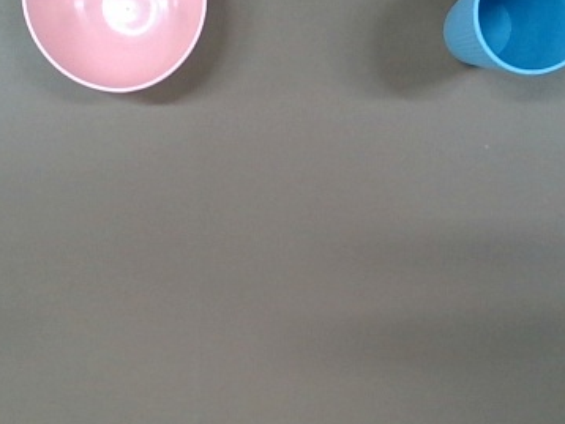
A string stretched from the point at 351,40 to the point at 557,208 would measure 230 mm.
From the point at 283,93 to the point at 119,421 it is 333 mm.
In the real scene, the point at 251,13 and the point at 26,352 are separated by 358 mm, point to point.
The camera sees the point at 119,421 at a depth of 552 mm.
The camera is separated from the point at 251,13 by 502 mm.
